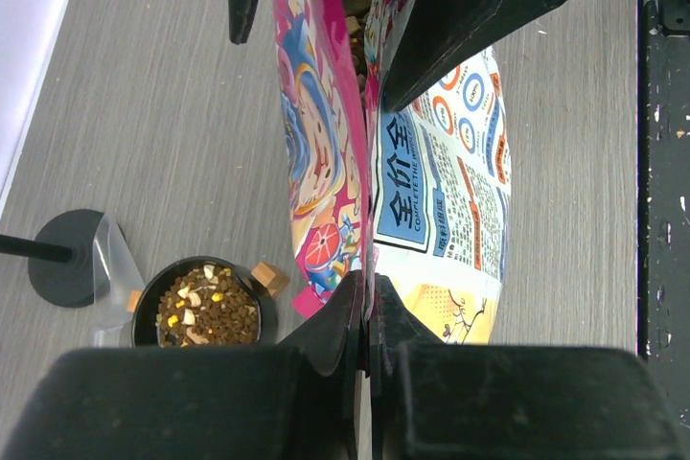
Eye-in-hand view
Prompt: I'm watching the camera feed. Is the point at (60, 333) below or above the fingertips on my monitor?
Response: Below.

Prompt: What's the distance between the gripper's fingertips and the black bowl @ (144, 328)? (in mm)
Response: 335mm.

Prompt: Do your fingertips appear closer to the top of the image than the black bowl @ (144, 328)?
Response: Yes.

